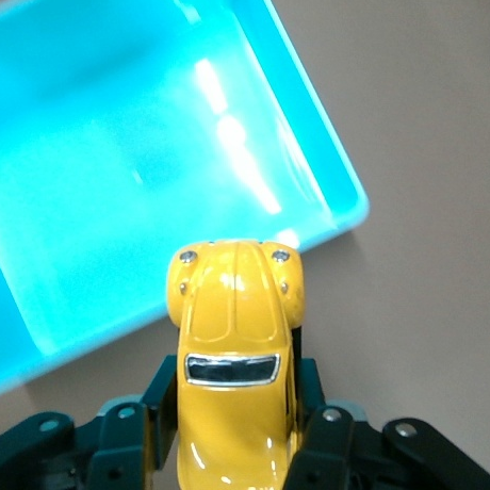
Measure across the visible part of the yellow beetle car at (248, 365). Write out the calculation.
Actual size ≈ 3.6 cm
Edges: (178, 365), (294, 365)
Size in the image = 294 - 178 = 116 px
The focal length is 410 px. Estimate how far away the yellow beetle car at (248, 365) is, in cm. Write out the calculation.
Distance from the camera = focal length · actual size / size in the image = 410 · 3.6 / 116 = 12.7 cm
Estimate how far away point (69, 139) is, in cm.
38.6
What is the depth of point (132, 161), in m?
0.384
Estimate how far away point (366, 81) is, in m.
0.380
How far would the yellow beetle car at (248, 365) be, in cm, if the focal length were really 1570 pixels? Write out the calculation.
Distance from the camera = focal length · actual size / size in the image = 1570 · 3.6 / 116 = 48.7 cm
